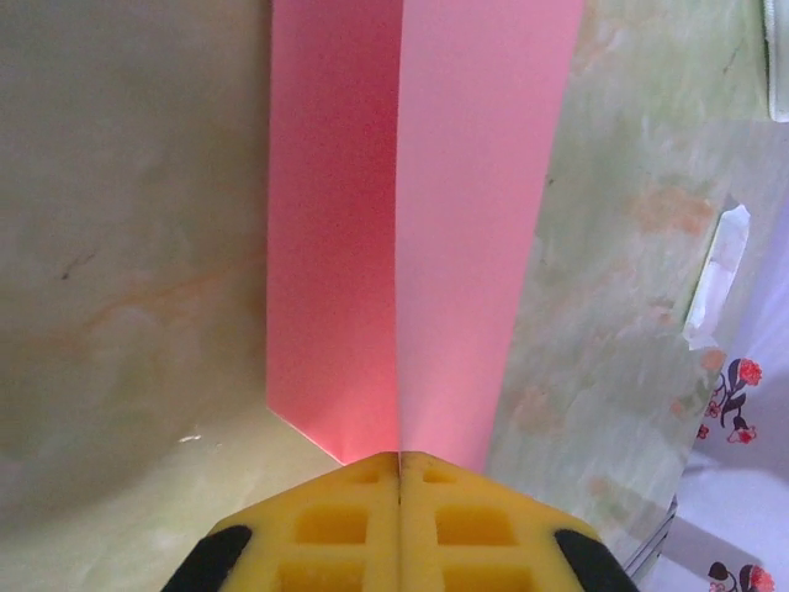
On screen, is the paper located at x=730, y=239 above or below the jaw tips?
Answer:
Above.
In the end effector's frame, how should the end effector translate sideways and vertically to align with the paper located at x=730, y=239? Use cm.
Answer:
Right: 24.9 cm; down: 6.8 cm.
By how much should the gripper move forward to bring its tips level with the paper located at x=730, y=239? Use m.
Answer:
0.275 m.
